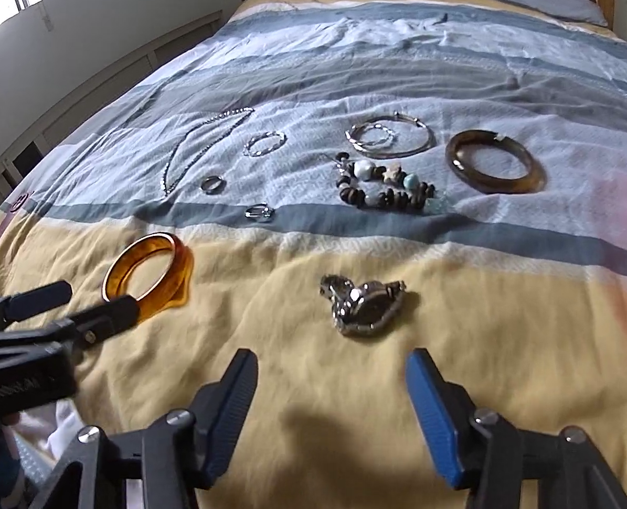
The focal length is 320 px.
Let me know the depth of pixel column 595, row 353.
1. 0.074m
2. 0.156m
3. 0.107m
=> 3
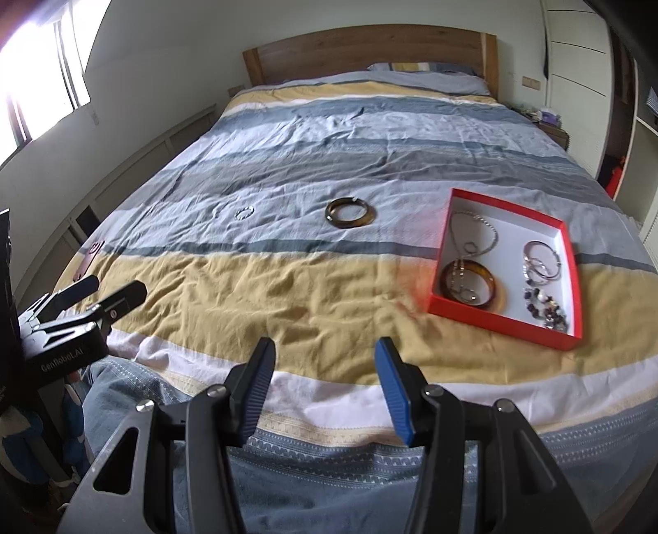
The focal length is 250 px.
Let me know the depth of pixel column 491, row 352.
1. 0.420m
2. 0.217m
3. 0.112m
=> 2
